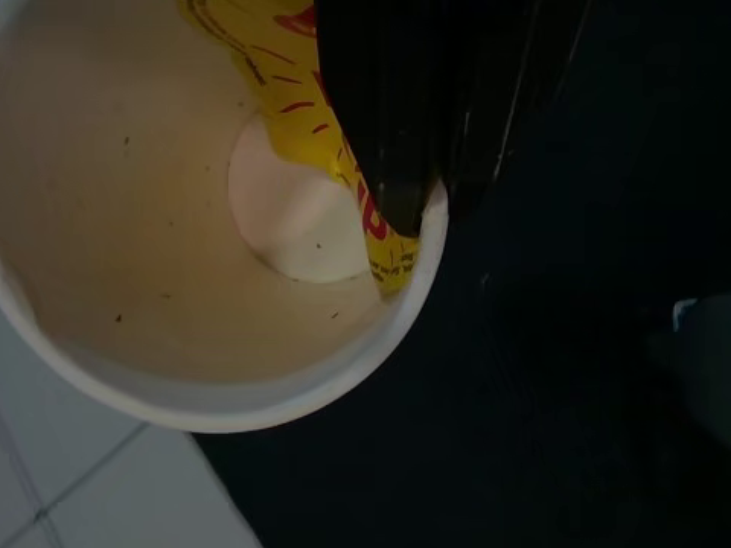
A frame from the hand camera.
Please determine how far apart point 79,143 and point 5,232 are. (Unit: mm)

22 millimetres

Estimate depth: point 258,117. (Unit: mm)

161 millimetres

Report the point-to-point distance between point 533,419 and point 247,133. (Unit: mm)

304 millimetres

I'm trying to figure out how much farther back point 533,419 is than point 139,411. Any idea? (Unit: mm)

297 millimetres

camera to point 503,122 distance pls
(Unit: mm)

67 millimetres

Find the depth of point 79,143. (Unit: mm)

114 millimetres

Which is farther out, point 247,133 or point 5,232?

Point 247,133

